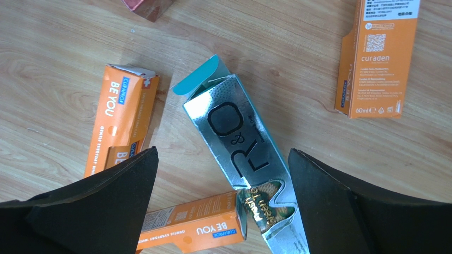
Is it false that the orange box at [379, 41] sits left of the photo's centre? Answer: yes
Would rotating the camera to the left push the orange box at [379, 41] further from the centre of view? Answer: yes
